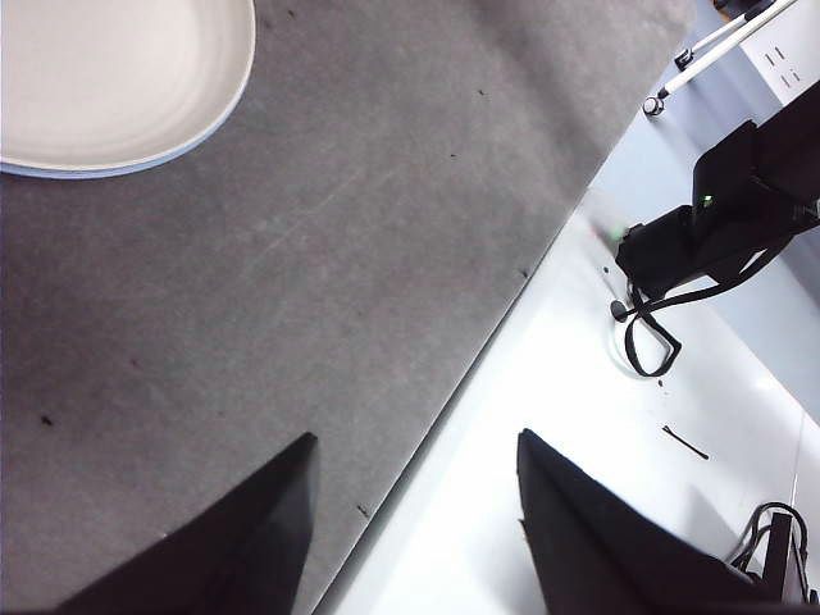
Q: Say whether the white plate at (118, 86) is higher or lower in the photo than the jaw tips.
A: Higher.
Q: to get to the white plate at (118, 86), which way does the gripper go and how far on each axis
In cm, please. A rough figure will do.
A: Left by 16 centimetres / up by 7 centimetres / forward by 23 centimetres.
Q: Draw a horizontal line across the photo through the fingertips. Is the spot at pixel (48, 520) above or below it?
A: Below.
